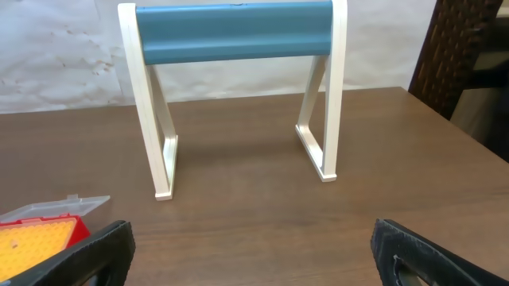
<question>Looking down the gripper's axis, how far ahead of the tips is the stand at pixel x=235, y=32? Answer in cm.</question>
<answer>30.7 centimetres</answer>
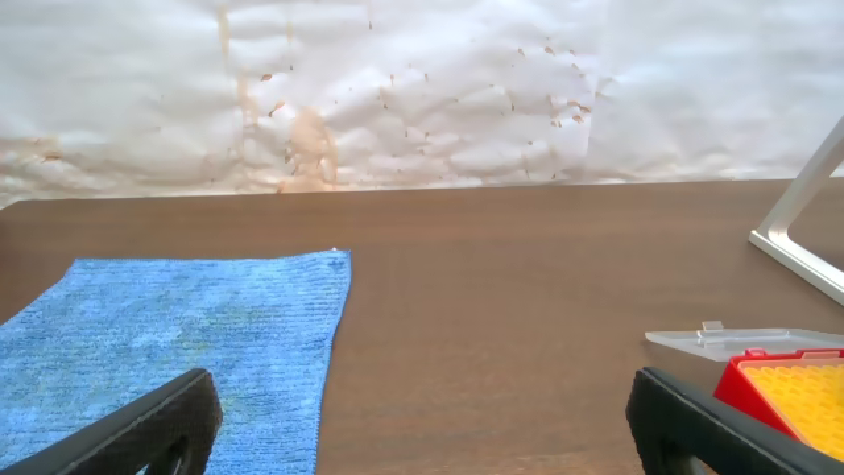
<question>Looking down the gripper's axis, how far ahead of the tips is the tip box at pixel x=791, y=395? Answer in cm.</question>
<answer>12.6 centimetres</answer>
